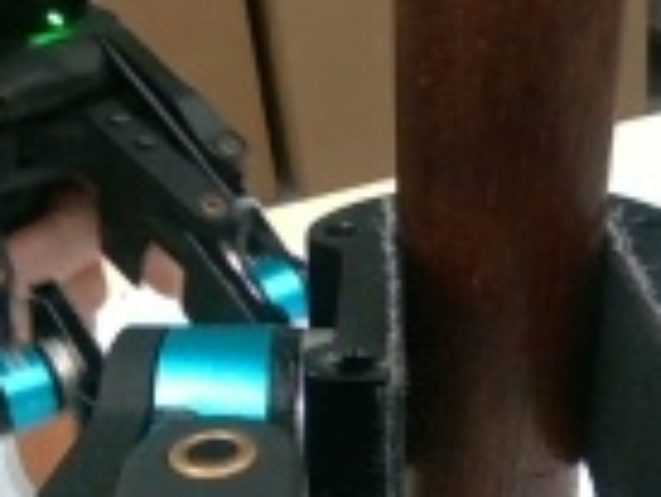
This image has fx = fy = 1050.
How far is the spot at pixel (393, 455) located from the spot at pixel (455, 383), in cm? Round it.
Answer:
Approximately 2 cm
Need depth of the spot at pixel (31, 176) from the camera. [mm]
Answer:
Approximately 256 mm
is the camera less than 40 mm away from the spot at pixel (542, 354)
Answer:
No
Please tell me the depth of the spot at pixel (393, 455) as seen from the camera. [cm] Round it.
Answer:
Approximately 8 cm
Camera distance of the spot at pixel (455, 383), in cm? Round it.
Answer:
Approximately 9 cm
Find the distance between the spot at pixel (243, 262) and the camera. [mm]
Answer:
Approximately 236 mm
